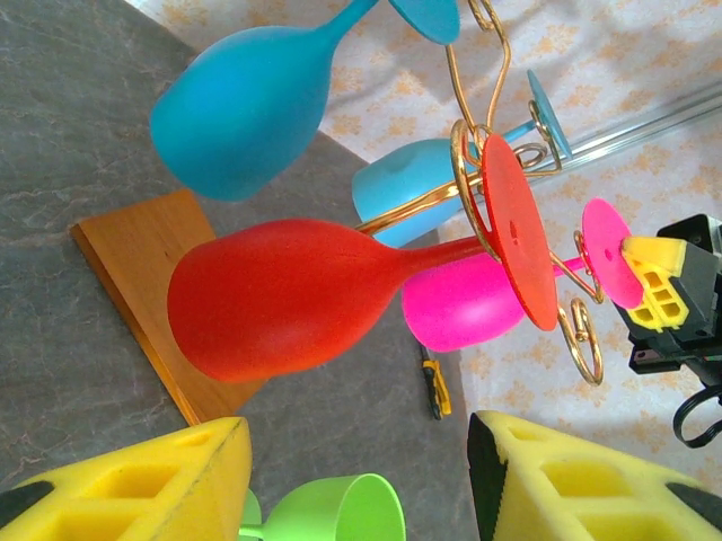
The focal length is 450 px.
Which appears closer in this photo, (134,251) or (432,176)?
(432,176)

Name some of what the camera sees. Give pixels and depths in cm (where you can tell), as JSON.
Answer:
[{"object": "pink wine glass", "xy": [463, 308]}, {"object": "wine glass rack", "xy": [130, 254]}, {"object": "red wine glass", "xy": [283, 298]}, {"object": "green glass", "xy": [340, 520]}, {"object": "grey desk", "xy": [56, 148], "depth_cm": 37.9}]

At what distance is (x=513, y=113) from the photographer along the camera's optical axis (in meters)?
0.722

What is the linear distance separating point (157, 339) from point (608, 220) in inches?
14.32

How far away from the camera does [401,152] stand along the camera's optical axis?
1.248ft

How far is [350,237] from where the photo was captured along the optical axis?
7.83 inches

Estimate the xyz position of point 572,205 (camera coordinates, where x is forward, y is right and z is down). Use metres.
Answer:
(0.818, 0.402, -0.122)

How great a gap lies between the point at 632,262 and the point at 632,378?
0.510 meters

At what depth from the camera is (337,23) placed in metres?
0.213

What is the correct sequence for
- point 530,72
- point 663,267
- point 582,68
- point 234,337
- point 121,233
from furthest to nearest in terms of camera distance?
point 582,68
point 121,233
point 530,72
point 663,267
point 234,337

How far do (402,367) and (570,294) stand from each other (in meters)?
0.340

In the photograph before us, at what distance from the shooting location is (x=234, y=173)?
26.2 centimetres

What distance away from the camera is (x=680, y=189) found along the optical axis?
2.348 ft

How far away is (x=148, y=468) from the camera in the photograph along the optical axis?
0.072 m

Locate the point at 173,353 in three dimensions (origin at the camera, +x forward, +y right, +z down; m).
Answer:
(0.388, -0.160, 0.072)

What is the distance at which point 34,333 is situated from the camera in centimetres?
32.8

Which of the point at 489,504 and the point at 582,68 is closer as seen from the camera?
the point at 489,504

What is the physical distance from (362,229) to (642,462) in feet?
0.707
